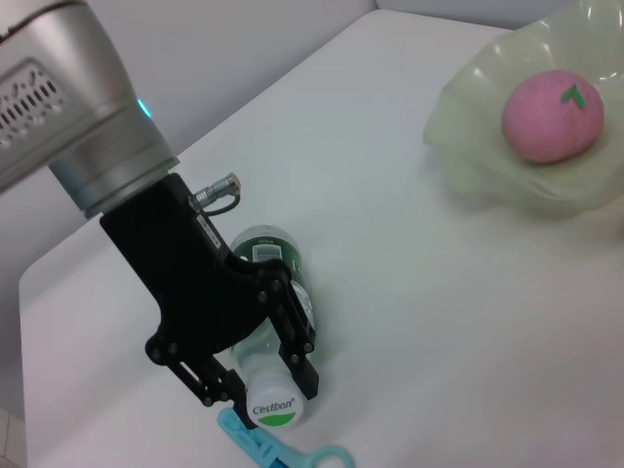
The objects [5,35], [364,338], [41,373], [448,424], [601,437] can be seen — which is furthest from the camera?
[41,373]

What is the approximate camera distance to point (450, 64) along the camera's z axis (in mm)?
616

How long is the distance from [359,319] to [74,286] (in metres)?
0.386

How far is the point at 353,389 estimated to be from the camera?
38.0cm

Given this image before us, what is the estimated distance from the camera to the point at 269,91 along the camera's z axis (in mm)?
798

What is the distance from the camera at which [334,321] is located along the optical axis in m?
0.431

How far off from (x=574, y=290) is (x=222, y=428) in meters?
0.243

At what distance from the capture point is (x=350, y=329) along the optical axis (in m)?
0.418

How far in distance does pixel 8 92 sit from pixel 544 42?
0.400 m

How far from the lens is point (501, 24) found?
2.053ft

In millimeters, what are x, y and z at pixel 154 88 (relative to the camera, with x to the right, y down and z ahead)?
(-216, -195, 785)

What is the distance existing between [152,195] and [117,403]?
26.1 cm

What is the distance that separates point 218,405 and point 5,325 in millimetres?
503

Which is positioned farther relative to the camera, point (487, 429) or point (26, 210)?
point (26, 210)

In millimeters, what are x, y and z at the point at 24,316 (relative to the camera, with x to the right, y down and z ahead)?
(-330, 91, 671)

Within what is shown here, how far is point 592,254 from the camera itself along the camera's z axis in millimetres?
367

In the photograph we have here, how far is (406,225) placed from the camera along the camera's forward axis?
0.469 metres

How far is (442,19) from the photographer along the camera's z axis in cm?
70.4

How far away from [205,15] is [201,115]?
133 millimetres

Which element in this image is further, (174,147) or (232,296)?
(174,147)

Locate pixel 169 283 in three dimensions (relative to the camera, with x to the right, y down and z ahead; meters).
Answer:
(-0.077, 0.024, 0.304)

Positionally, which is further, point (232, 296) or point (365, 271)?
point (365, 271)

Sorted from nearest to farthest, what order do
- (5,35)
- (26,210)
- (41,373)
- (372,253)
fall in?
(5,35) → (372,253) → (41,373) → (26,210)
